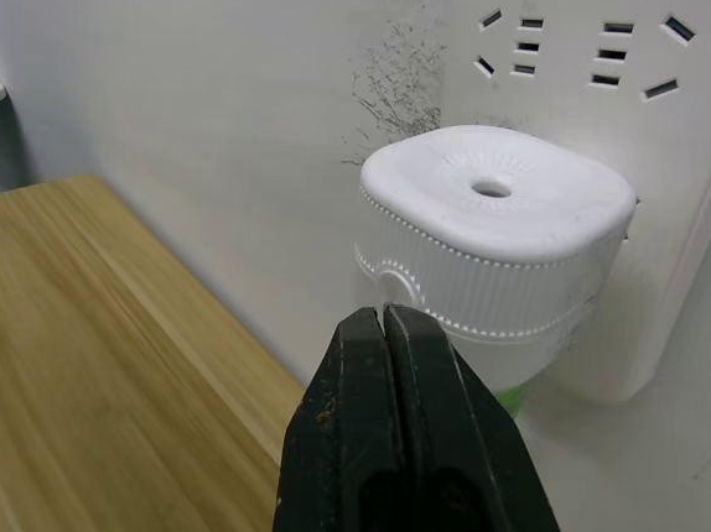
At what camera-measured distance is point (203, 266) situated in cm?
46.6

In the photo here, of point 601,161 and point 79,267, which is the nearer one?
point 601,161

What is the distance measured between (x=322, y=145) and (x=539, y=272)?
180 millimetres

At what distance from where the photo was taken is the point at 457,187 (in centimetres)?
11.4

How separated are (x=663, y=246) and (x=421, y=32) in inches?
4.54

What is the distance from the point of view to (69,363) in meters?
0.369

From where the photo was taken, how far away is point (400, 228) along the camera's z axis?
10.8cm

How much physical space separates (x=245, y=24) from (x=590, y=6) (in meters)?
0.198

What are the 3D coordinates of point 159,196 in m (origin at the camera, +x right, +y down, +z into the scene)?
(-0.199, -0.071, 0.490)

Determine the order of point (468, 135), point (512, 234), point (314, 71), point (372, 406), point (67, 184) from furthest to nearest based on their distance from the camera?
point (67, 184)
point (314, 71)
point (468, 135)
point (512, 234)
point (372, 406)

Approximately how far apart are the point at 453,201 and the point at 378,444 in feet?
0.206

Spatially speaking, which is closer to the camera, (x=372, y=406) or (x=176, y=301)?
(x=372, y=406)

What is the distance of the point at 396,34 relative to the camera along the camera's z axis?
197 mm

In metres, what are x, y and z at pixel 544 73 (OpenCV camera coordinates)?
(0.053, -0.054, 0.139)

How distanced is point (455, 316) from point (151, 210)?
0.479 m

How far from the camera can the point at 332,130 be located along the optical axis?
0.811 ft

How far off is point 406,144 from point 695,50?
0.231 feet

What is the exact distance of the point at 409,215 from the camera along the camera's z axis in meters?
0.105

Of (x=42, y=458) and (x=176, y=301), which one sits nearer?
(x=42, y=458)

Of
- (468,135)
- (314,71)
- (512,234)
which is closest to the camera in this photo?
(512,234)

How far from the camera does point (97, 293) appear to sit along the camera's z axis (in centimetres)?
42.6

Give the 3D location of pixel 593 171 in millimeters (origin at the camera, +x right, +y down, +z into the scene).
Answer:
(62, -25, 129)

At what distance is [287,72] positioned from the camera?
256mm
